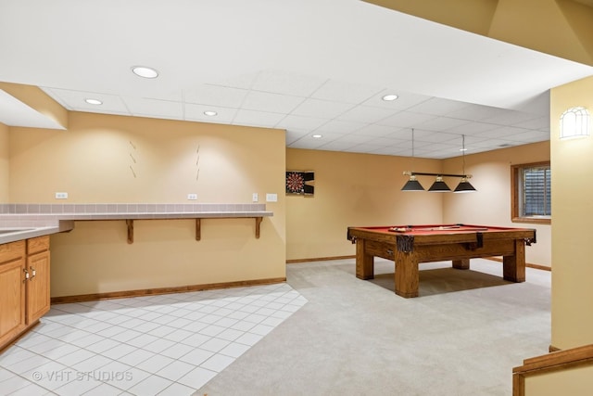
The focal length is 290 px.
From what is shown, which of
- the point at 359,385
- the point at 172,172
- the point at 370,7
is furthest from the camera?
the point at 172,172

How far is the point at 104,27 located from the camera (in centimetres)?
169

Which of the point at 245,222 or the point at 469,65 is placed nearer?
the point at 469,65

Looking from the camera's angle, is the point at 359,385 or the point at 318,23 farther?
the point at 359,385

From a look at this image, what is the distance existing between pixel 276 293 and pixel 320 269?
173cm

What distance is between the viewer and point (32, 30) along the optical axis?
1721 millimetres

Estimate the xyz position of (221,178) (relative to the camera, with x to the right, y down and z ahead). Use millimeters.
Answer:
(-1158, -302, 4457)

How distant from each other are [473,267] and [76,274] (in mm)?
6935

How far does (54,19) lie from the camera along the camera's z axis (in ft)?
5.31

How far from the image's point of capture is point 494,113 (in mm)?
3916

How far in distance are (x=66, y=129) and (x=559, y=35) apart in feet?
17.0

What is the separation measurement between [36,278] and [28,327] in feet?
1.54

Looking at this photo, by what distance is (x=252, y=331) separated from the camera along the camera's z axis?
288cm

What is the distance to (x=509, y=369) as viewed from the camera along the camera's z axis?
2207 millimetres

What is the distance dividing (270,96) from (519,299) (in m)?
4.25

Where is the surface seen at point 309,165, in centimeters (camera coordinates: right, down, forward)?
(28, -74, 651)

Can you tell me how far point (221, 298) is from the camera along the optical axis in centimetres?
393

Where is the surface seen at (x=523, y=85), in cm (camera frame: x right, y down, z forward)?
(193, -96, 245)

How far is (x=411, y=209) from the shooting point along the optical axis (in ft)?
24.7

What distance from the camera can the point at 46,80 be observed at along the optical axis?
243cm

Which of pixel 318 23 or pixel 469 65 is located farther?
pixel 469 65

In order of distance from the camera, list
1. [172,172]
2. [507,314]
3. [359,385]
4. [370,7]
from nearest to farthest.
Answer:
[370,7]
[359,385]
[507,314]
[172,172]

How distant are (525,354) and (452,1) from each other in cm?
279
